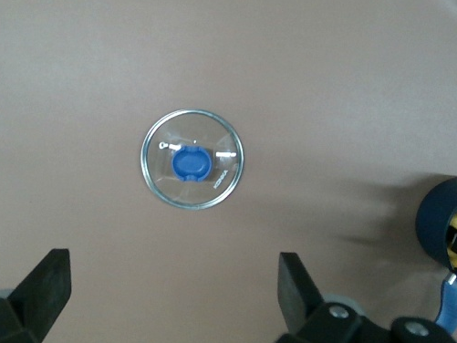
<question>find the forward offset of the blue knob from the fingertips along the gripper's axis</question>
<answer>39 centimetres</answer>
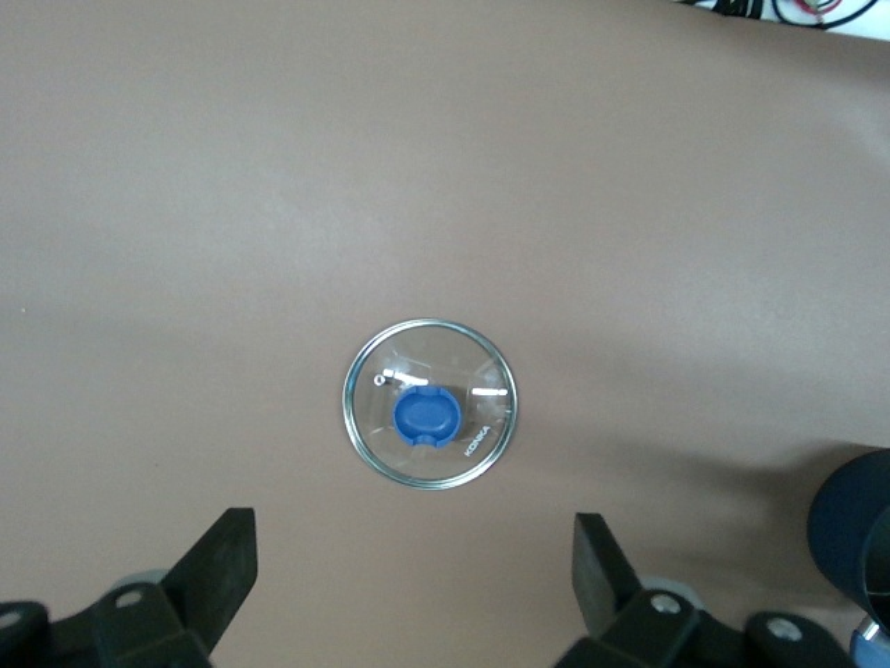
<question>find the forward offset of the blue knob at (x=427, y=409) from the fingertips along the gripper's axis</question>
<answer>33 centimetres</answer>
